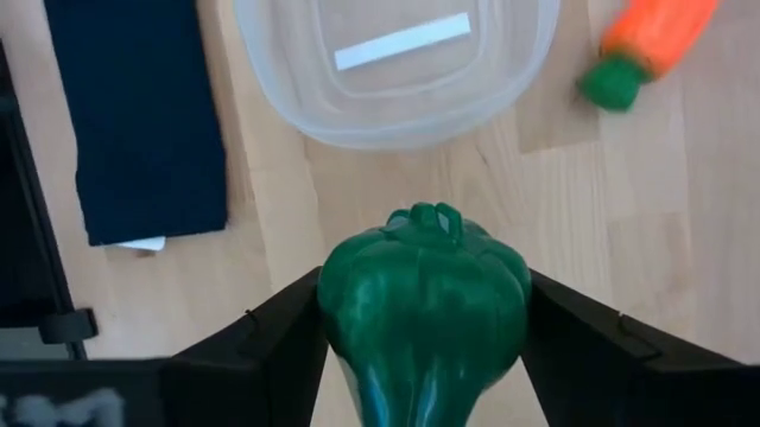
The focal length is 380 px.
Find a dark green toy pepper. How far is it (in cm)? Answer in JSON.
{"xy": [423, 290], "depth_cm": 7.5}
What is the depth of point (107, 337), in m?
0.323
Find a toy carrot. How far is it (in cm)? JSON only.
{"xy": [647, 40], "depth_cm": 19.4}
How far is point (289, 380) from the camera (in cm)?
6.8
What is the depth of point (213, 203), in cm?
27.7
